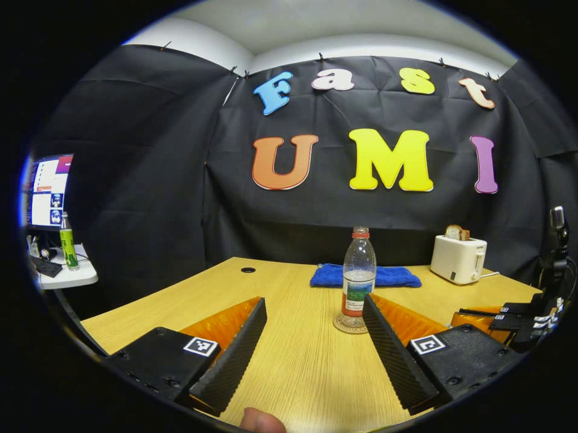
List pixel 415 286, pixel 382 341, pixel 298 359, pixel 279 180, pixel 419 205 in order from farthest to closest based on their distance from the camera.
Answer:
pixel 279 180, pixel 419 205, pixel 415 286, pixel 298 359, pixel 382 341

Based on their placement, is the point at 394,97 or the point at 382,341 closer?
the point at 382,341

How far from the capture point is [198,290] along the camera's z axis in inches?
17.57

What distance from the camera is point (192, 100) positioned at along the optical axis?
2.484 feet

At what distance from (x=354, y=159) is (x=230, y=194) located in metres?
0.56

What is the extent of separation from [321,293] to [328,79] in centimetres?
112.1

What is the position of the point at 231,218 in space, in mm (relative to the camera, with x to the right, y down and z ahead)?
(-267, 10, 862)

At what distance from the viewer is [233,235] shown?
87.1 centimetres

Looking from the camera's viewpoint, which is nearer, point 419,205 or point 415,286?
point 415,286

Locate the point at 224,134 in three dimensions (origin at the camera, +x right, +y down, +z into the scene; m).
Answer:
(-0.353, -0.483, 0.886)

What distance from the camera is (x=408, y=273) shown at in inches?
20.49

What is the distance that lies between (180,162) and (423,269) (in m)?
1.18

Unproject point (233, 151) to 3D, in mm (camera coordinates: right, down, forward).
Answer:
(-280, -355, 865)

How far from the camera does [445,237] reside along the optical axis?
0.52 meters

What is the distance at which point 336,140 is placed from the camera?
0.72m

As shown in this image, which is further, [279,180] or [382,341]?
[279,180]

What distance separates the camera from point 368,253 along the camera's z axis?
0.30 m

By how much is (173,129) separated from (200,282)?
78.1 centimetres

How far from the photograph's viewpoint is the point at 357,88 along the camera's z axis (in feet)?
2.34

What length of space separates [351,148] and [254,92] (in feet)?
2.36

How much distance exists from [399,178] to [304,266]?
540 mm

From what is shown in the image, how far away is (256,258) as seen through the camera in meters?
0.84

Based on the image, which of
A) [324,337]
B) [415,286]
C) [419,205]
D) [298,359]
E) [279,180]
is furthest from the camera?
[279,180]
